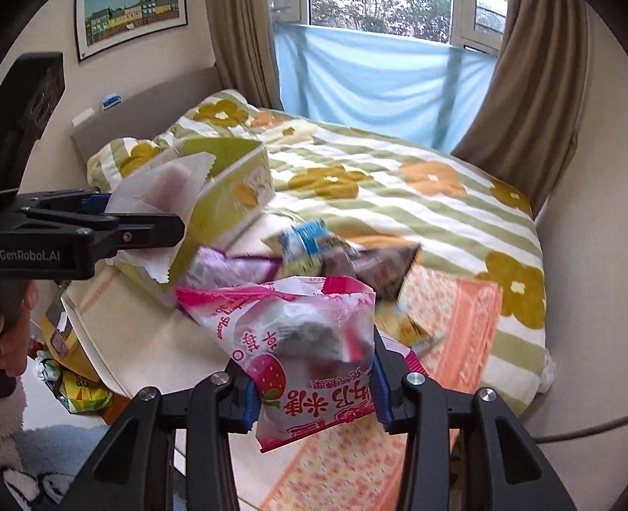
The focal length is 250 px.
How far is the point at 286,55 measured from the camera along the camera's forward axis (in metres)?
1.249

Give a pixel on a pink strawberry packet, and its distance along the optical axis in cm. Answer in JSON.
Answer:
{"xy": [306, 336], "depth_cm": 8.7}

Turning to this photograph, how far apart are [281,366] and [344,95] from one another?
5.319ft

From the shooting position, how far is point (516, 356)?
40.3 cm

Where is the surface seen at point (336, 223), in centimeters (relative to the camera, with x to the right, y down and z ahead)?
(6.2, -8.9, 69.2)

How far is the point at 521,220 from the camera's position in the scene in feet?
2.353

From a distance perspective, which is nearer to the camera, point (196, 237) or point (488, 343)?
point (488, 343)

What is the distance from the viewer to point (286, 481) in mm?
191

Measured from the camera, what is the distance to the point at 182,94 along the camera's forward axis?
3.817 feet

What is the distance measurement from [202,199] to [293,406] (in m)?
0.302

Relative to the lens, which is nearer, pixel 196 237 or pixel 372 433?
pixel 372 433

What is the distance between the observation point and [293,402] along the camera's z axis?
0.088 metres

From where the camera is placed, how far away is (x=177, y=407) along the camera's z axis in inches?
2.54

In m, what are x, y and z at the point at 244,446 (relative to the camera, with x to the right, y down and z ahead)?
(-0.082, 0.221, 0.219)

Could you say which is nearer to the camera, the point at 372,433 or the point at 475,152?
the point at 372,433

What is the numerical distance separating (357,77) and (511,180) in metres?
1.037

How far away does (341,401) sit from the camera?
0.093 m

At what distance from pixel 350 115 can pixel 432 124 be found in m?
0.512
